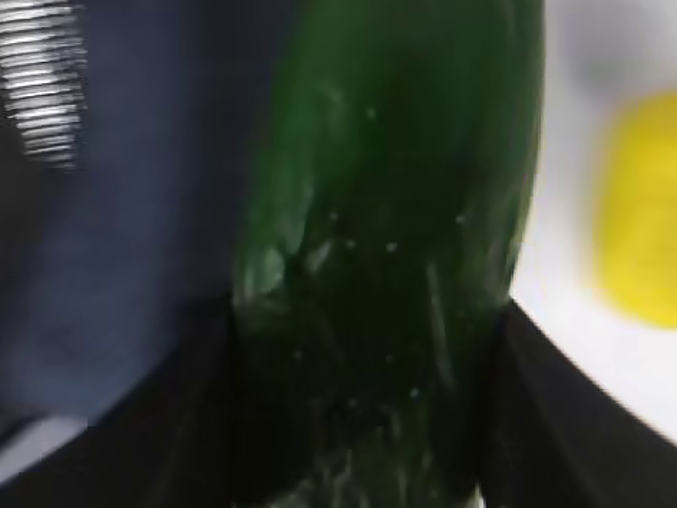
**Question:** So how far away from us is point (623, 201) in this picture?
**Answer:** Around 19.8 centimetres.

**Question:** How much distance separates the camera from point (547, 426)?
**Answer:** Approximately 8.0 centimetres.

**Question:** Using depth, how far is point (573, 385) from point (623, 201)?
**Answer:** I get 12.5 centimetres.

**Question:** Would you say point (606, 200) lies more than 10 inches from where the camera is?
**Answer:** No.

